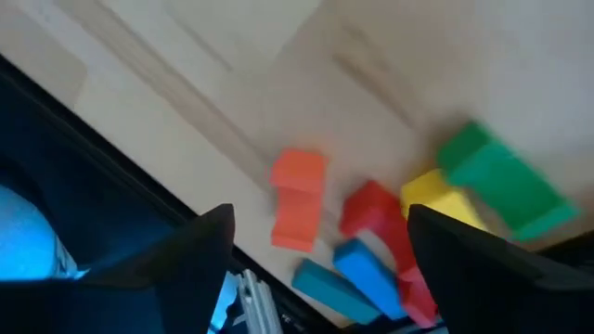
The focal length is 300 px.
Prompt: What's the distance to the point at (x=331, y=261) from the camera position?
Response: In this image, the depth of the point at (x=331, y=261) is roughly 24.0 centimeters.

Prompt: how far away is the point at (x=577, y=104) from the camera in this shot
Response: The point at (x=577, y=104) has a depth from the camera of 14.5 centimeters.

Prompt: What's the length of the vector from the point at (x=407, y=18) to the point at (x=331, y=261)?
Response: The segment joining the point at (x=407, y=18) and the point at (x=331, y=261) has a length of 17.8 centimeters.

Prompt: Where along the depth axis is the point at (x=301, y=131), counting from the camera?
Response: From the lens, the point at (x=301, y=131) is about 18.9 centimeters away.

